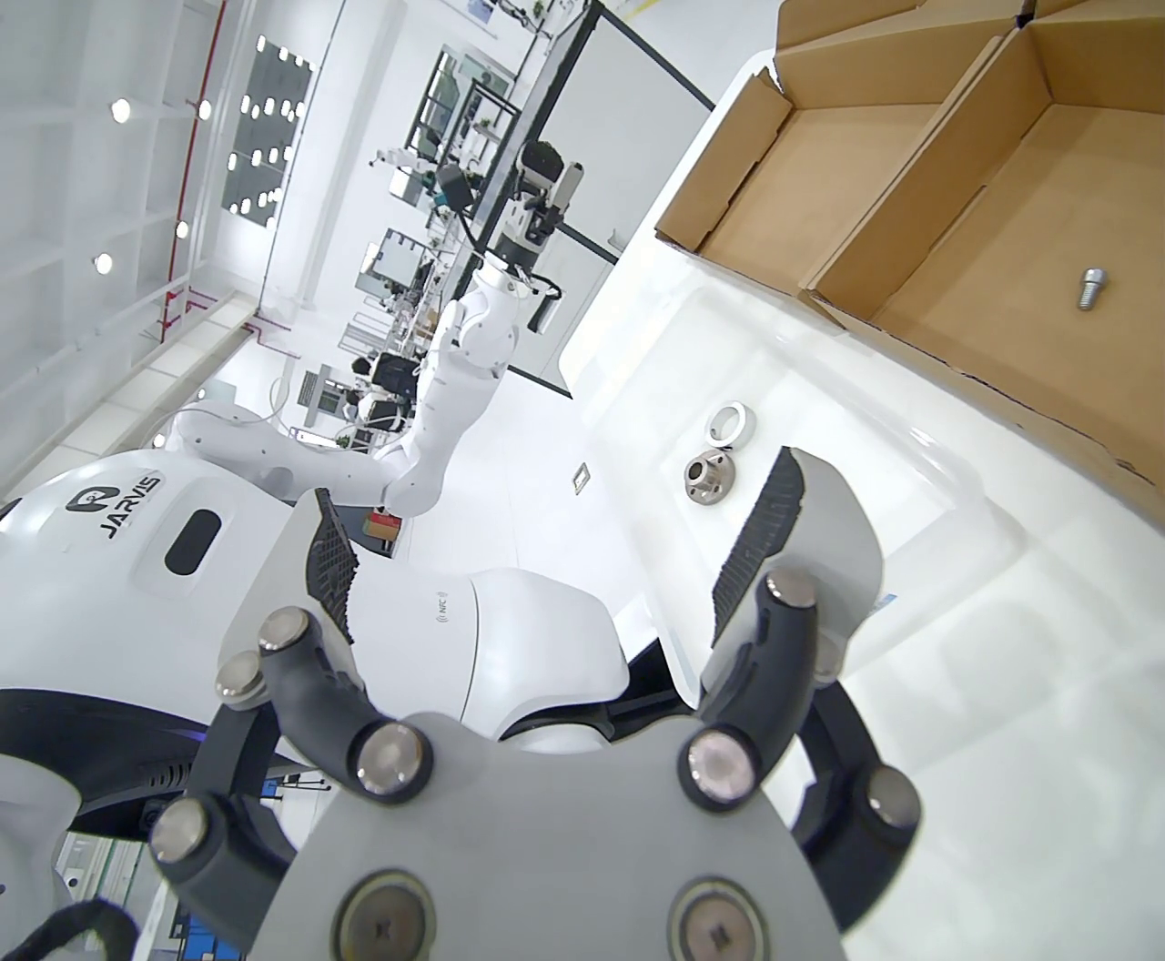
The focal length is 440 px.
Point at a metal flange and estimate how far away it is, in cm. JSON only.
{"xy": [708, 477], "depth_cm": 41.3}
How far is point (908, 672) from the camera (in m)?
0.247
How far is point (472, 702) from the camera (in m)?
0.408
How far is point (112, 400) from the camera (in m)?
4.904
